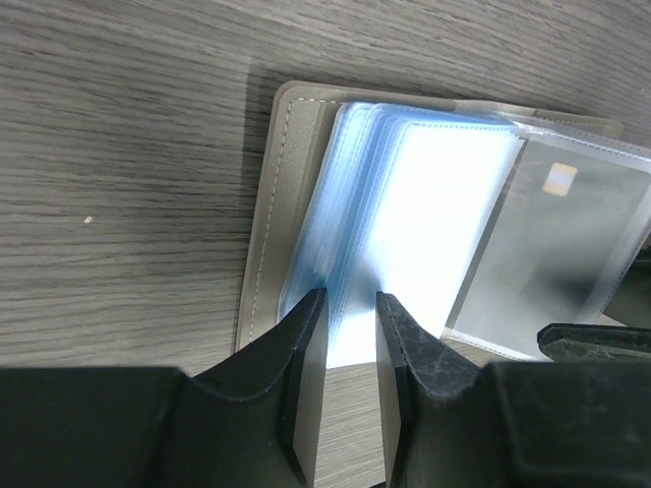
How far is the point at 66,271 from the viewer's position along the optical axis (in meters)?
0.113

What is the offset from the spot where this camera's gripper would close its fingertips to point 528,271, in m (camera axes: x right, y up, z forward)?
(0.072, 0.008, 0.018)

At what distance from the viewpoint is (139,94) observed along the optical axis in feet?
0.328

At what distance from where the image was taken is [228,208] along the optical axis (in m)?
0.124

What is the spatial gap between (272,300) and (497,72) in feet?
0.354

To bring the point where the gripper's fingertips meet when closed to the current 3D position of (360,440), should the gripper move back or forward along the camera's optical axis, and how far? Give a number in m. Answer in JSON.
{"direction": "forward", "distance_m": 0.079}

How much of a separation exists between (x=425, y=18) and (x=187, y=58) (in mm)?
67

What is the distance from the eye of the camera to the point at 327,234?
0.133 metres

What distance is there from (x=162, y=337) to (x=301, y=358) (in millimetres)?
65

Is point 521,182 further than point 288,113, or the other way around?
point 521,182

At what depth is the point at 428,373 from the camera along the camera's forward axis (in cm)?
7.8

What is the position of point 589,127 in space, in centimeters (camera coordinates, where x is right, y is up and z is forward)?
(11.5, 5.1, 18.2)

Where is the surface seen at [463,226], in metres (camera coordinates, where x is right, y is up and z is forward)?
(0.049, 0.006, 0.154)

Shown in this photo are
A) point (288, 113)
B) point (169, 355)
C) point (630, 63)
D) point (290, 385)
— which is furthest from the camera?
point (630, 63)

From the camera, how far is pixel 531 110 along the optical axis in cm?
15.9

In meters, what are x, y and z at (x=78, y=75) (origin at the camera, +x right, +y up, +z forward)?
(-0.050, 0.035, 0.093)

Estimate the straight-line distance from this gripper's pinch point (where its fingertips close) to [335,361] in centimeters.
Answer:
2.6

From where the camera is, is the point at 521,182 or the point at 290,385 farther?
the point at 521,182

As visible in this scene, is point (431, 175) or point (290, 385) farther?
point (431, 175)

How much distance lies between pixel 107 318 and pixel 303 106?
0.079m

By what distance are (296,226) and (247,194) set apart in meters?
0.019

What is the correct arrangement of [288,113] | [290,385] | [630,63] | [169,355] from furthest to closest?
1. [630,63]
2. [169,355]
3. [288,113]
4. [290,385]

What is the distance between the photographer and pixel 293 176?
0.127 m

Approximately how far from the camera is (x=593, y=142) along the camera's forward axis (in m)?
0.144

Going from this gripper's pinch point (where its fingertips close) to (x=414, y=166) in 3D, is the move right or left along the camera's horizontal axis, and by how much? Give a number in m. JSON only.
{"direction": "right", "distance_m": 0.019}

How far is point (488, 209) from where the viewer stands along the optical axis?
0.156 m

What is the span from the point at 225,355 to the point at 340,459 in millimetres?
114
